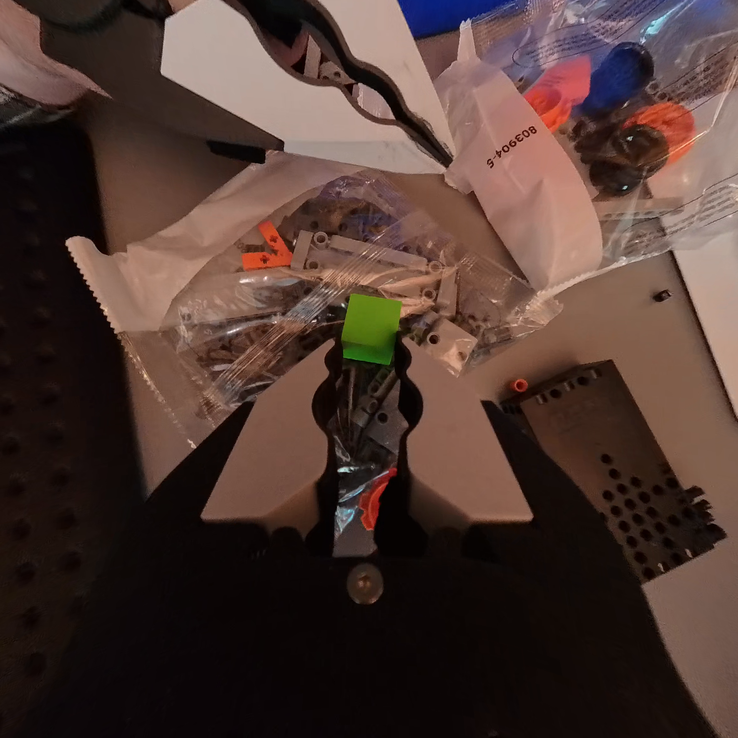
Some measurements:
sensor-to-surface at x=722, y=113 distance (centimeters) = 16
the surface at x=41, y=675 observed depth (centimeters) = 15
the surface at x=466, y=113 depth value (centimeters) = 18
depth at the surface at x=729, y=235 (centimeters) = 19
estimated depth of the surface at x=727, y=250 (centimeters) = 19
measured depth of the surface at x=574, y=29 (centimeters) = 19
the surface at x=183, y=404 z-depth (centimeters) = 18
